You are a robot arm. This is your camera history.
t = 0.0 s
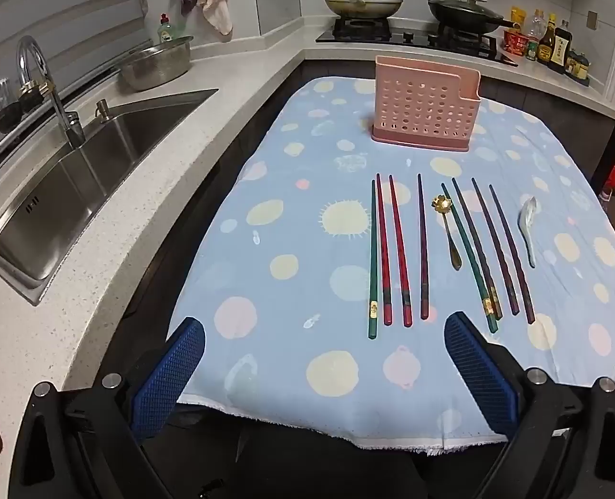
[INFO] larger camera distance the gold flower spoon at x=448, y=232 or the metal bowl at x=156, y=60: the metal bowl
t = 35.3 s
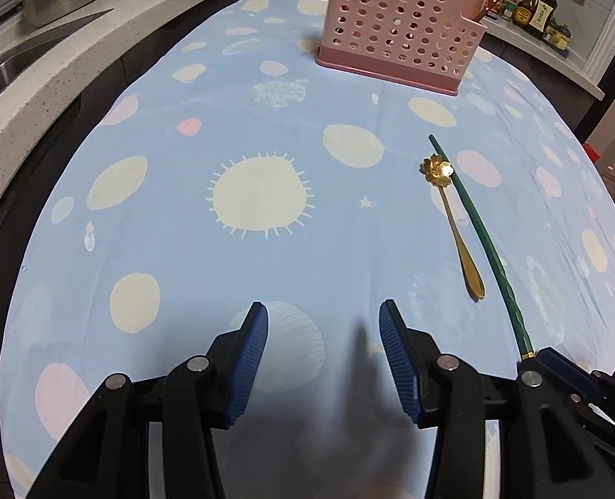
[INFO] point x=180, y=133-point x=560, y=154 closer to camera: point x=180, y=133
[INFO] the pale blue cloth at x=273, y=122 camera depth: 220 mm
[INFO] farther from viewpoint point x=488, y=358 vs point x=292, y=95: point x=292, y=95
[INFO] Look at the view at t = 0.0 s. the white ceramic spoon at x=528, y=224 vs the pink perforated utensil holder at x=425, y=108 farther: the pink perforated utensil holder
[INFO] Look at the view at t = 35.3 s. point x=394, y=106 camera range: 257 mm
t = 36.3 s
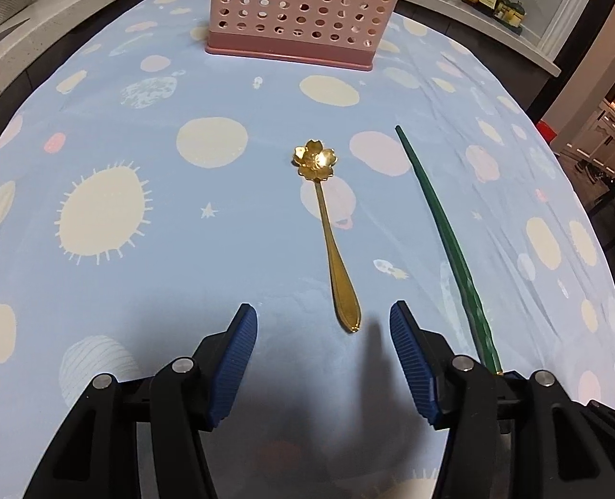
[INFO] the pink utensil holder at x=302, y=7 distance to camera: 208 mm
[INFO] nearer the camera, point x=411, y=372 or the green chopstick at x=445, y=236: point x=411, y=372
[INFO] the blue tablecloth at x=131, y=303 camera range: 122 mm
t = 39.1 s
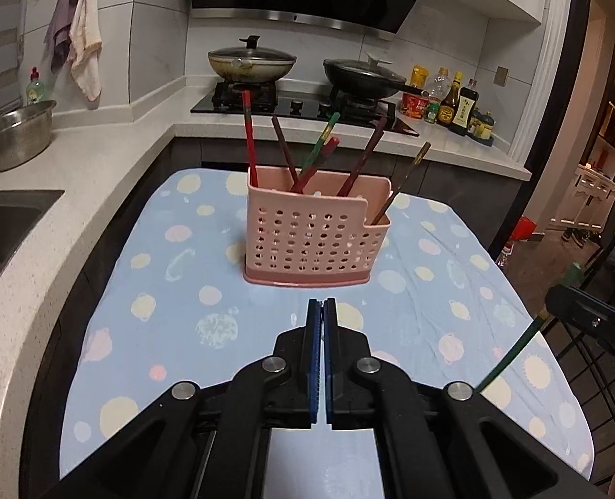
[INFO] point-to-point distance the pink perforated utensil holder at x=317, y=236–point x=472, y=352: 273 mm
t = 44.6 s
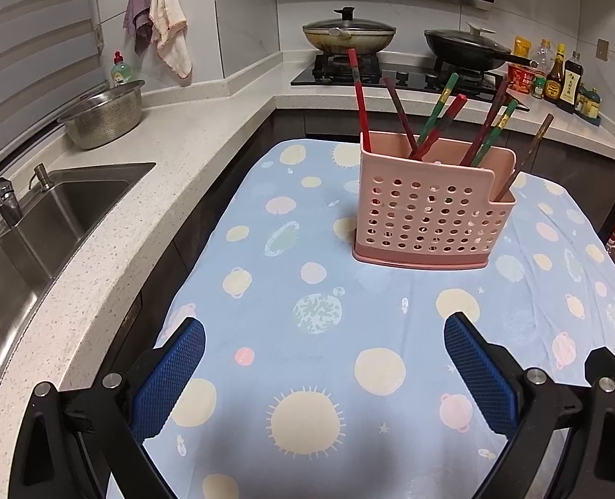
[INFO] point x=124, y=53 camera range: 631 mm
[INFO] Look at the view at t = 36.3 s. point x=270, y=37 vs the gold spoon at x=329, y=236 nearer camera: the gold spoon at x=329, y=236
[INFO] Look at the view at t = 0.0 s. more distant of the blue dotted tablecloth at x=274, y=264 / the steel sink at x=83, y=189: the steel sink
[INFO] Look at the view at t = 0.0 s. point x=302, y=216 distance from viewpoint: 383 mm
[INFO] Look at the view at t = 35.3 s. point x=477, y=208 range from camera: 201 mm
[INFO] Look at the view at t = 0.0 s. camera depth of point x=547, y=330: 242 mm
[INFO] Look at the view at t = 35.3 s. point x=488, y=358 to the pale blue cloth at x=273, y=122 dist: 231 mm
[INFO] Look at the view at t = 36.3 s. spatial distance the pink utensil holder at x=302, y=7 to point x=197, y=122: 158 mm
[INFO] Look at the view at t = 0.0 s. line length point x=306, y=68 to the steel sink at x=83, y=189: 787 mm
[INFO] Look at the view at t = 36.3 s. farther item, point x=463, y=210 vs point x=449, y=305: point x=463, y=210
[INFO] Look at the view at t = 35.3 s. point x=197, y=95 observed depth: 226 mm
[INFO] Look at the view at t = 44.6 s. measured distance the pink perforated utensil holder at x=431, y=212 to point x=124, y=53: 974 mm
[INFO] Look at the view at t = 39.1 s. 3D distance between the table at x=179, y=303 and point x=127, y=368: 112 mm
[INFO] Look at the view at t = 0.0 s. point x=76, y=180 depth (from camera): 574 mm
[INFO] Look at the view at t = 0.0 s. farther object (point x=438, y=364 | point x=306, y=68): point x=306, y=68
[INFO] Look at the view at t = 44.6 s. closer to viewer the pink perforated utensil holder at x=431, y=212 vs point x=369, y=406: point x=369, y=406
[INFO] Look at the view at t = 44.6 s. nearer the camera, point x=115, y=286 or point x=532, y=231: point x=115, y=286
